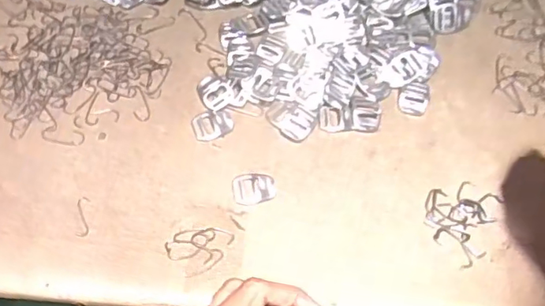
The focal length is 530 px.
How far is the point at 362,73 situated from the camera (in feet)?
1.906

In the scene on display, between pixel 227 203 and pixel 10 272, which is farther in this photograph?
pixel 227 203

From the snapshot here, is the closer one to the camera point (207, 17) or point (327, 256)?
point (327, 256)

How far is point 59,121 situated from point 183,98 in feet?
0.413

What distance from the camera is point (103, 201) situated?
1.549 ft

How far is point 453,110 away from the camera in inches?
22.97

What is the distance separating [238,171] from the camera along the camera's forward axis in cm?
51.0

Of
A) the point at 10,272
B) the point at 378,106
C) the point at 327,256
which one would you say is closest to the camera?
the point at 10,272

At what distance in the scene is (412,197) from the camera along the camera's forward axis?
20.62 inches

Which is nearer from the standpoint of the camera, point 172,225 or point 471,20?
point 172,225

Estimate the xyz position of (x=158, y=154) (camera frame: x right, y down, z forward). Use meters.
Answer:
(-0.110, 0.001, 0.505)

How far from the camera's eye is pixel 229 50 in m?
0.574

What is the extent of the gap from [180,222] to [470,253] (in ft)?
0.844

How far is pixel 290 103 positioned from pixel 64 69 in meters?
0.234

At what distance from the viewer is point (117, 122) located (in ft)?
1.689

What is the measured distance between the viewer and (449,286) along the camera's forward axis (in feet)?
1.583

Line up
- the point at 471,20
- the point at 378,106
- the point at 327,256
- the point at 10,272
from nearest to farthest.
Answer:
the point at 10,272 < the point at 327,256 < the point at 378,106 < the point at 471,20

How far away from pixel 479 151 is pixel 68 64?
0.415 meters

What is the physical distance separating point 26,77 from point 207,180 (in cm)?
21.7

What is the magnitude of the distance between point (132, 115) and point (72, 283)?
178 mm

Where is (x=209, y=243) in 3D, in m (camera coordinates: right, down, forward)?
(-0.057, 0.080, 0.470)

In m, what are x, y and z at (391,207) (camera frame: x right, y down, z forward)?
(0.104, 0.051, 0.513)

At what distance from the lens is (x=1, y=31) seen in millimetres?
545
